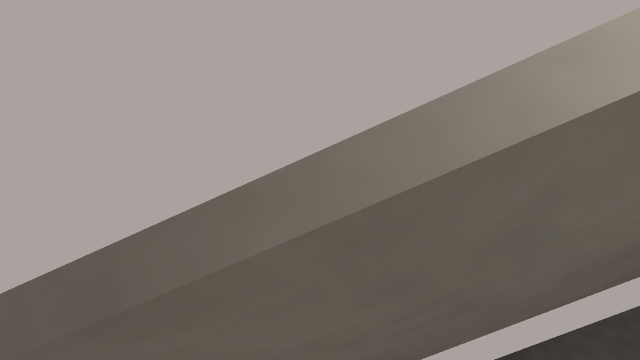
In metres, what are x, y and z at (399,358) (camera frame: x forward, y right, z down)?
(1.704, 0.359, 0.805)

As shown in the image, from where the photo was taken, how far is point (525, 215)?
78.0cm

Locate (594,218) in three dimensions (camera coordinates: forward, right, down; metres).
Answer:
(0.921, 0.669, 0.094)

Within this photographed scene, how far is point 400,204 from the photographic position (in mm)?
596

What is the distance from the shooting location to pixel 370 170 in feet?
1.986

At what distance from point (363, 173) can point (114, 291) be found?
465 mm

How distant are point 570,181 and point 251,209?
0.593 metres

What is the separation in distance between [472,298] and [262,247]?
88.7 cm

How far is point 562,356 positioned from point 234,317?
66.82 inches

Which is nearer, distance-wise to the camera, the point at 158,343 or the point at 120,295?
the point at 120,295

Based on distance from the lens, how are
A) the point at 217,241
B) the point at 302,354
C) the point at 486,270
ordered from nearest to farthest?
the point at 217,241
the point at 486,270
the point at 302,354

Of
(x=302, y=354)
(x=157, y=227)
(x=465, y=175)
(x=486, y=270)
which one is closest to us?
(x=465, y=175)

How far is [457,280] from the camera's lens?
39.64 inches

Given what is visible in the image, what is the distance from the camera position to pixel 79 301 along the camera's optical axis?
65.4 cm

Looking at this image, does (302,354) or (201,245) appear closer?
(201,245)

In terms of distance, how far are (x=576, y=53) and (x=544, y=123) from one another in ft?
0.483

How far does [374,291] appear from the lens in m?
0.888

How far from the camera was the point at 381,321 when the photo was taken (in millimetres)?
1117

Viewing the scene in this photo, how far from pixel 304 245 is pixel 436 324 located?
965 millimetres

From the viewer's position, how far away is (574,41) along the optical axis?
0.610 metres

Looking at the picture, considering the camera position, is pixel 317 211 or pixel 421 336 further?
pixel 421 336

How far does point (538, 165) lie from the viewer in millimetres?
624

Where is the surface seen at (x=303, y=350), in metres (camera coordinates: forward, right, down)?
(1.127, -0.049, 0.508)
